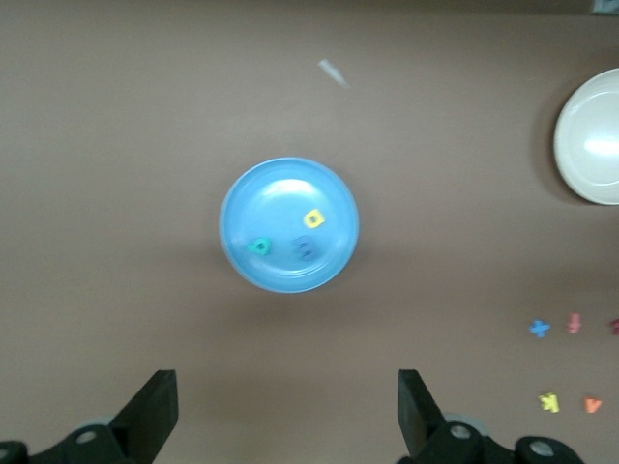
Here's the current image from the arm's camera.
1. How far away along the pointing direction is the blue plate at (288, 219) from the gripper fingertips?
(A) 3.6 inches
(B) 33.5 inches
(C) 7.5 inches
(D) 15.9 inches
D
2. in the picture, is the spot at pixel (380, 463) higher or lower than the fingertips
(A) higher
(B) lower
B
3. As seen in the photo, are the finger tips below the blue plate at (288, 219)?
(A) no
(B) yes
B
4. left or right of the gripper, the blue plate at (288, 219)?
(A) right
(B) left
B
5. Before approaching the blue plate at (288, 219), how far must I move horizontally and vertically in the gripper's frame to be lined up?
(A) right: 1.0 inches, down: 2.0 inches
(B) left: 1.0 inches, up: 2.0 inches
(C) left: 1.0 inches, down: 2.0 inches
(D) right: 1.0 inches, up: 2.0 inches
B
